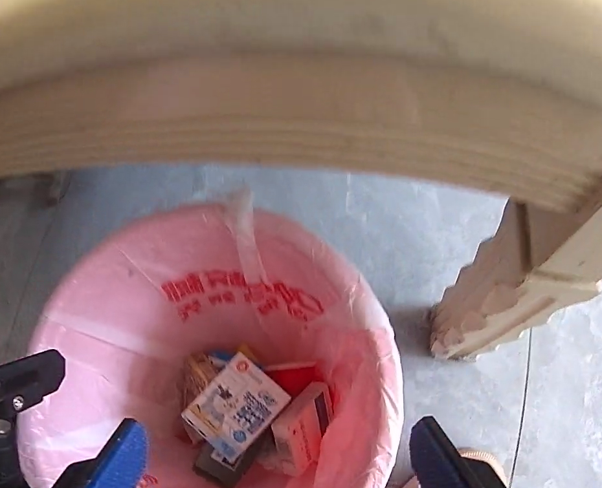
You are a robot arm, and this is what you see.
pixel 544,197 vs pixel 412,123 closest: pixel 412,123
nearer item, pixel 366,18 vs pixel 156,239: pixel 366,18
pixel 369,10 depth: 8.2 centimetres
pixel 408,297 camera range: 51.1 centimetres
viewer distance to pixel 225,439: 32.2 centimetres
